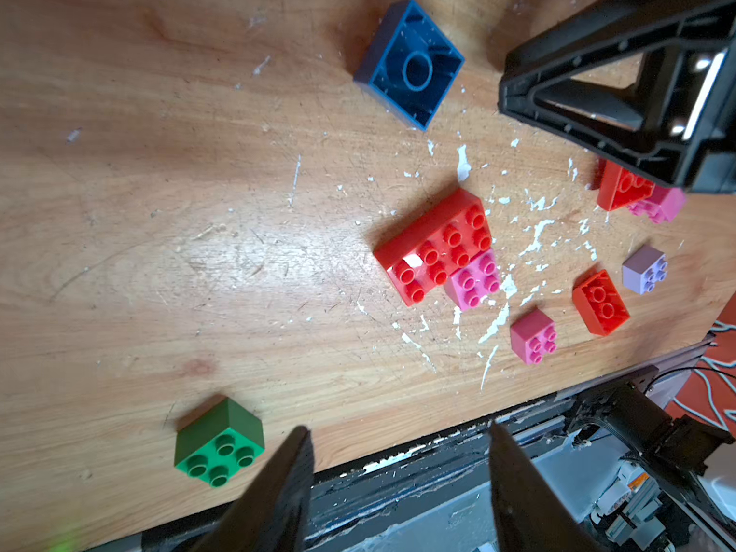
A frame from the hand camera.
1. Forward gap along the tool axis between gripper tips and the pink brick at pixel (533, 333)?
~15 centimetres.
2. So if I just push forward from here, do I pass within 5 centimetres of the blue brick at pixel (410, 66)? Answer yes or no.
No.
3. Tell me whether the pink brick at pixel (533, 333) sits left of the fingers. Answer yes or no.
No.
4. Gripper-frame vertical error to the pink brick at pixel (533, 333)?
Down 9 centimetres.
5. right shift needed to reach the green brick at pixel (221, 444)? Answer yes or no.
No.
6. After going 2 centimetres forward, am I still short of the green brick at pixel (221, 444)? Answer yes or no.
Yes.
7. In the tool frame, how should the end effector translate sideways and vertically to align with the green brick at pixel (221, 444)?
Left 9 centimetres / down 7 centimetres.
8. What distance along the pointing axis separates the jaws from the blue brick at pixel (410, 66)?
~9 centimetres.
